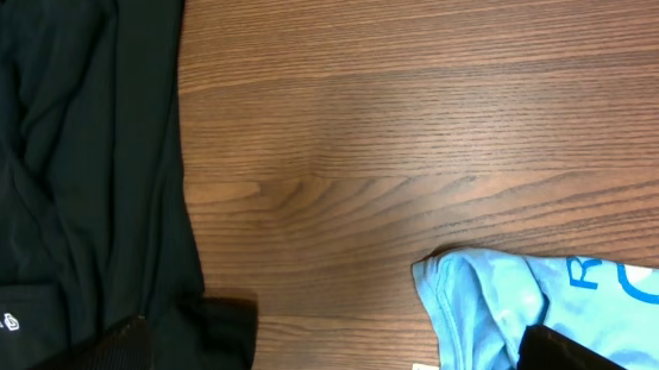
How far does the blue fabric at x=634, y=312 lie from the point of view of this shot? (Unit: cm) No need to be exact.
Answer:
31 centimeters
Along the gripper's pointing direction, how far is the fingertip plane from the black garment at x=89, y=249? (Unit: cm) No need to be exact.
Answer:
23 centimeters
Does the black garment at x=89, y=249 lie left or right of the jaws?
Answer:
Left
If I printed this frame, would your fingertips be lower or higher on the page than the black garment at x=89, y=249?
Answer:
Lower
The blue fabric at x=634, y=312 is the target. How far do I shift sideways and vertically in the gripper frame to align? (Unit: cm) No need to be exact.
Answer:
24 centimeters right; 15 centimeters down
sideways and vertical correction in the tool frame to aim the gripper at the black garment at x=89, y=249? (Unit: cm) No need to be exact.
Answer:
23 centimeters left; 12 centimeters down
